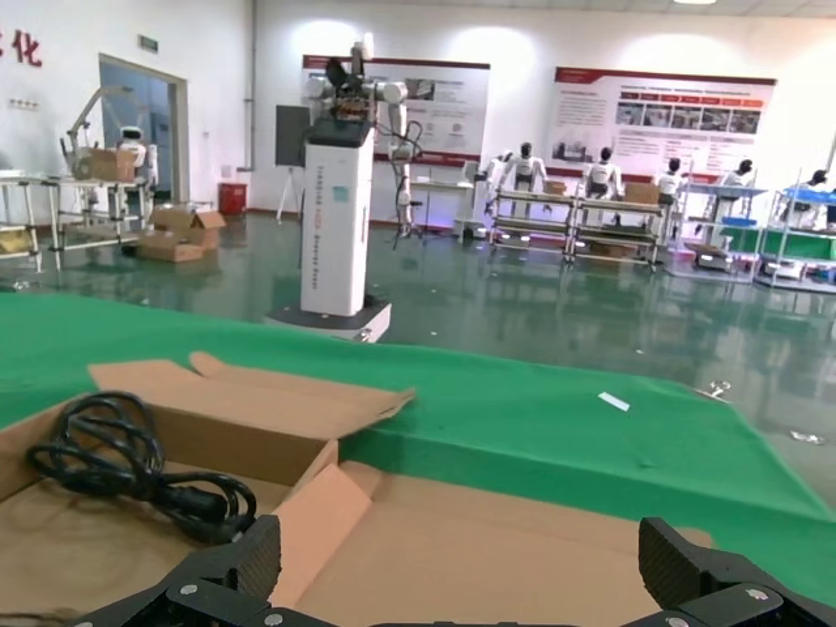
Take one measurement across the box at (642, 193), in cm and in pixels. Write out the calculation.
Physical size ≈ 33.1 cm
Edge pixels: (626, 191), (657, 195)
Size in the image = sqrt((657 - 626)^2 + (195 - 191)^2) = 31 px
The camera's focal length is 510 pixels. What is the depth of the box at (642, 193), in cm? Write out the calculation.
Depth = focal length * physical size / size in the image = 510 * 33.1 / 31 = 544.5 cm
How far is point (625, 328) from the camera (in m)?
3.722
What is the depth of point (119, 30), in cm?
523.7
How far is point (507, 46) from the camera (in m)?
6.141
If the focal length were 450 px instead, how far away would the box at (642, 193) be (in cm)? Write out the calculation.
Depth = focal length * physical size / size in the image = 450 * 33.1 / 31 = 480.5 cm
